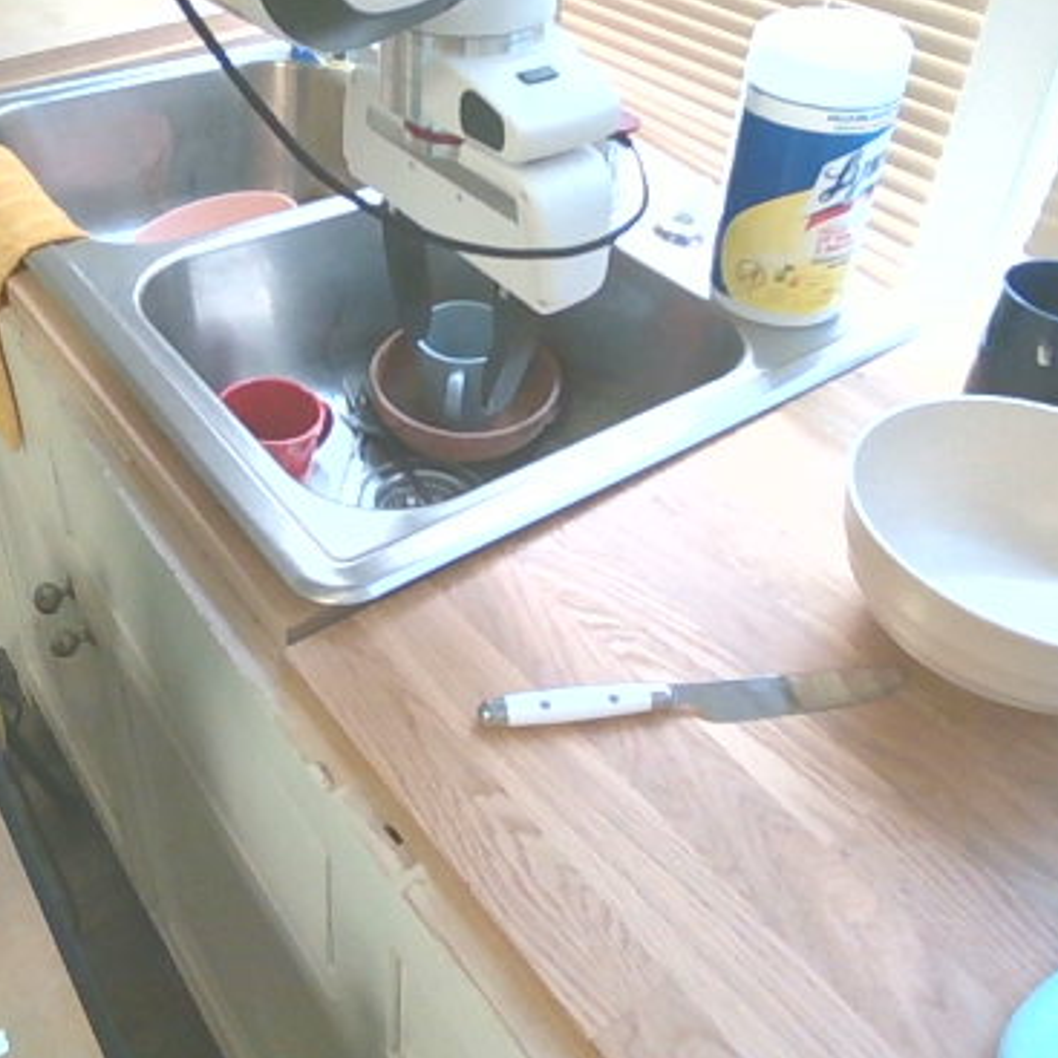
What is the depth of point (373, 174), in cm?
66.4
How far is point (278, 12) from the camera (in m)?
0.46
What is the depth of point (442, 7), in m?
0.48
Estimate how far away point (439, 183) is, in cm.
60.4
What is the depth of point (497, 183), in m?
0.56
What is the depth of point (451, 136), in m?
0.57
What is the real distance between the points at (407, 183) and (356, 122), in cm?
5.8
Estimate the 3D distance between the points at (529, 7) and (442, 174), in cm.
10.4
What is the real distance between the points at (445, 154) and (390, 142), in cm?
5.1
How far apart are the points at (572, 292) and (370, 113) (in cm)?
17.6
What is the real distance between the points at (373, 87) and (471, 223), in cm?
10.4
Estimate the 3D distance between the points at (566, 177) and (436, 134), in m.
0.08
